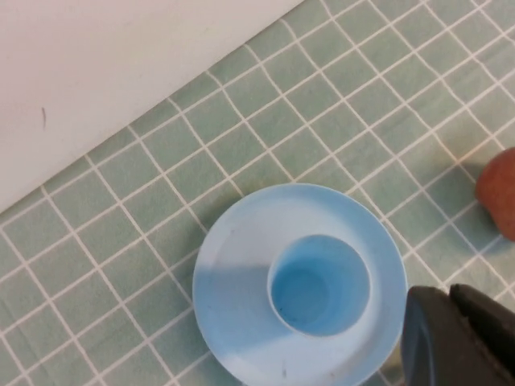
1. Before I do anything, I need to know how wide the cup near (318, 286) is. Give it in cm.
9.3cm
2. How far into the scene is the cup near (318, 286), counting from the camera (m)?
0.470m
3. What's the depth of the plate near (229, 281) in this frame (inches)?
18.7in
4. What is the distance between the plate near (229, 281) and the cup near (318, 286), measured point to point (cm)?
8.5cm
